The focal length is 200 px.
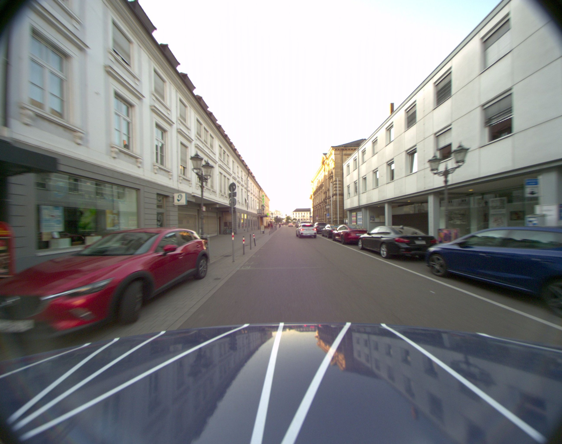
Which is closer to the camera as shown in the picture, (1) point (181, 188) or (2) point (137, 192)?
(2) point (137, 192)

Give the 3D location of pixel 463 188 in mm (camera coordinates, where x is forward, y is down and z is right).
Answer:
(11857, -2155, 10910)

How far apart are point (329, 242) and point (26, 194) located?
1572cm

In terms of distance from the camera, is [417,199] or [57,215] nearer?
[57,215]

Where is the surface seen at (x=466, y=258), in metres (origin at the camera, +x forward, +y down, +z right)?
(4.64, 0.80, 4.33)

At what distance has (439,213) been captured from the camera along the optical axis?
1398 cm

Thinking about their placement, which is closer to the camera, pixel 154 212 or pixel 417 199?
pixel 154 212

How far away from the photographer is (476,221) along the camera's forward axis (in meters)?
14.1

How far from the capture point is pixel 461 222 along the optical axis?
14980 millimetres

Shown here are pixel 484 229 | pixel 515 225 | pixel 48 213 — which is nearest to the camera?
pixel 48 213

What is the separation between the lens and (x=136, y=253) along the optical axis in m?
4.75

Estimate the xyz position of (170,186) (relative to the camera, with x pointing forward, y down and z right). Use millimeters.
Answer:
(12138, -2332, -6872)

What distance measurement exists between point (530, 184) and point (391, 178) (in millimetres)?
12153

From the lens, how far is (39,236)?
243 inches

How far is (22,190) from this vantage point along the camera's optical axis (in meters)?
5.32

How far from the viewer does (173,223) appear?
1237 cm

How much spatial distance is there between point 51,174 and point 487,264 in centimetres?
994

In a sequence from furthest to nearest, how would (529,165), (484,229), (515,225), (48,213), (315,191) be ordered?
(315,191) → (484,229) → (515,225) → (529,165) → (48,213)

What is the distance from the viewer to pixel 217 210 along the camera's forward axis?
25607 mm

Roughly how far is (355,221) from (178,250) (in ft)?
97.9

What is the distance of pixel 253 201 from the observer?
139 feet

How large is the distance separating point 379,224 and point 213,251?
22.2m

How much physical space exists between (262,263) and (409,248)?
5.73 meters
